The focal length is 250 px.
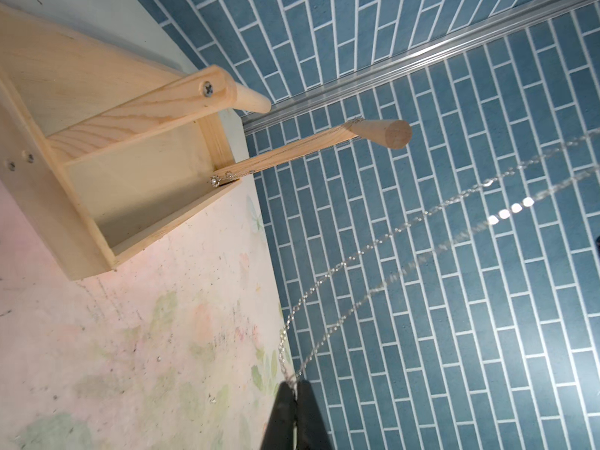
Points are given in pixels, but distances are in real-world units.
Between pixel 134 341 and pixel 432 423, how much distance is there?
675 millimetres

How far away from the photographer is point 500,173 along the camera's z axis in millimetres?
568

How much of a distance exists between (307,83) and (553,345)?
2.497 feet

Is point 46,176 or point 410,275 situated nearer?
point 46,176

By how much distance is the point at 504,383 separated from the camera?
1.785 ft

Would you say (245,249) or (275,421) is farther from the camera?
(245,249)

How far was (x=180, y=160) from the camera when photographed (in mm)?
336

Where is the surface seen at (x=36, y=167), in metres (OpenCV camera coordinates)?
(-0.154, -0.031, 0.146)

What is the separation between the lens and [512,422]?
0.54 metres

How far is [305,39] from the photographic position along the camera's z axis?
49.9 centimetres

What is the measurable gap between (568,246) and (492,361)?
27.5 centimetres

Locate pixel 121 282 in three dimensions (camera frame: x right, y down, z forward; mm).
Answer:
(-153, 46, 210)

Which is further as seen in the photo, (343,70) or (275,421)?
(343,70)

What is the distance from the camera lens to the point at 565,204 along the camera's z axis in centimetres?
53.9

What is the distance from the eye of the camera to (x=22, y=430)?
5.10 inches

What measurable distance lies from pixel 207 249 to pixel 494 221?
23.62 inches

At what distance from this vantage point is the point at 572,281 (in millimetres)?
528

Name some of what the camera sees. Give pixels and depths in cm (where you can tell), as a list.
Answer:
- necklace [509, 210]
- jewelry display stand [60, 187]: 14.9 cm
- small pendant [215, 179]: 35.6 cm
